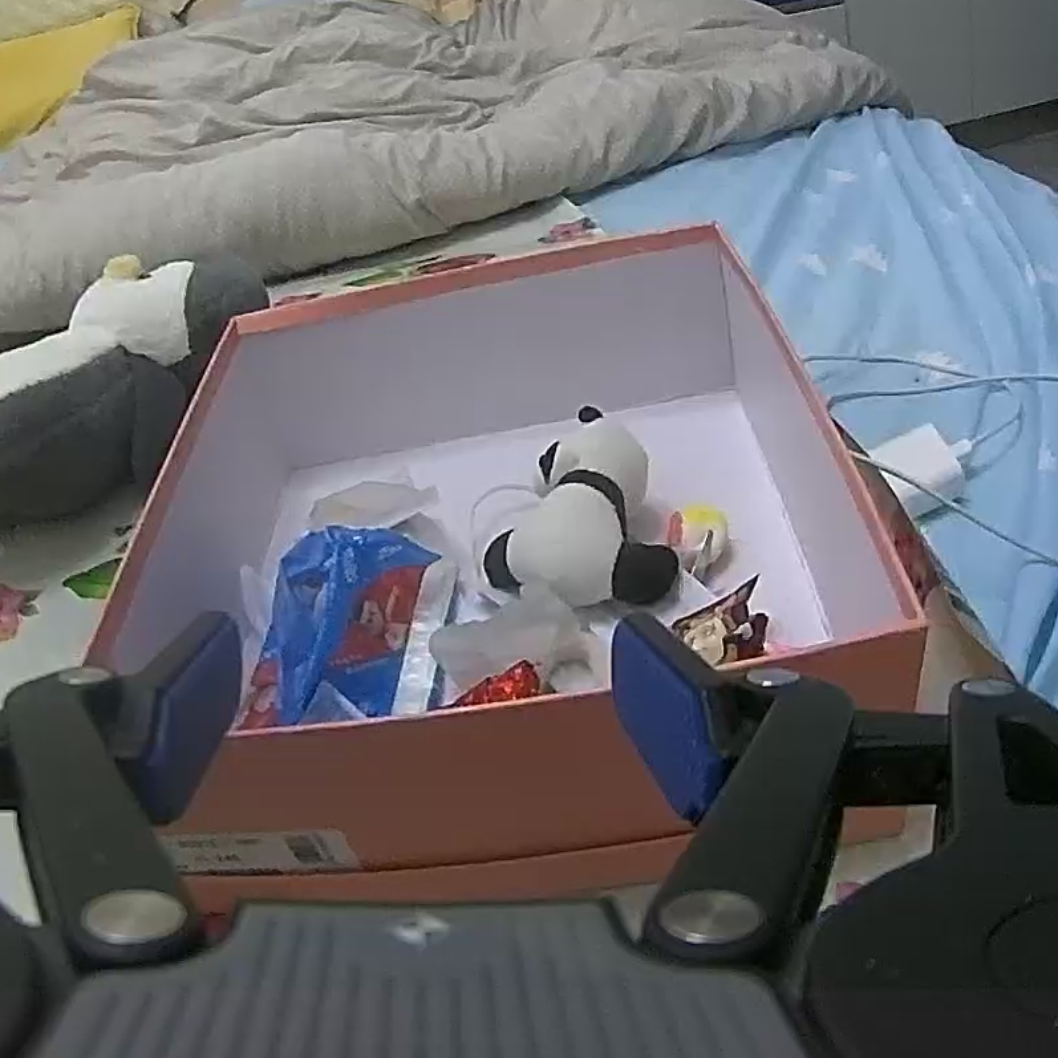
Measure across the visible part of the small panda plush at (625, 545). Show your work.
True size ≈ 7.7 cm
Endpoints: (543, 497), (677, 576)
Size in the image = sqrt((677 - 543)^2 + (576 - 497)^2) = 156 px
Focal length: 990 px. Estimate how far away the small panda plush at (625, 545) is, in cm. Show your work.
Depth = focal length * true size / size in the image = 990 * 7.7 / 156 = 48.9 cm
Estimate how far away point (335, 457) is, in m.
0.660
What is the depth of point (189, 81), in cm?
122.8
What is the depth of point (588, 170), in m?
0.911
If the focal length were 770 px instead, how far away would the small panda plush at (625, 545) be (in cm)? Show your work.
Depth = focal length * true size / size in the image = 770 * 7.7 / 156 = 38.0 cm
